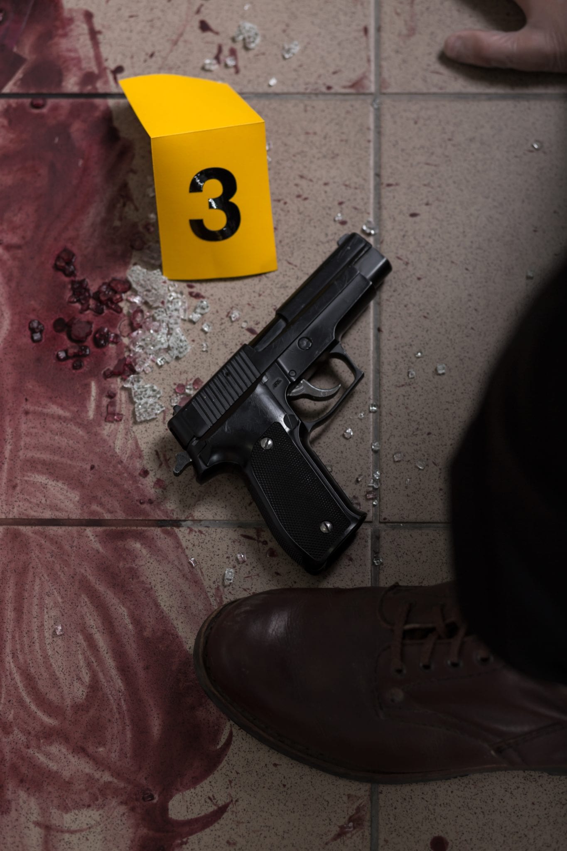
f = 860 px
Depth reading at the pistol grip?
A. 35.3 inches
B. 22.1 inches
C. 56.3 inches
B
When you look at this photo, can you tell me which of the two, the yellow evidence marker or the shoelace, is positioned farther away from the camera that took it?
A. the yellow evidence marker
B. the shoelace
A
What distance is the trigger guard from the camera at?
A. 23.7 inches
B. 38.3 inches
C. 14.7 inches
A
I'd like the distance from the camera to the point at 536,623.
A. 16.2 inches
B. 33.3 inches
A
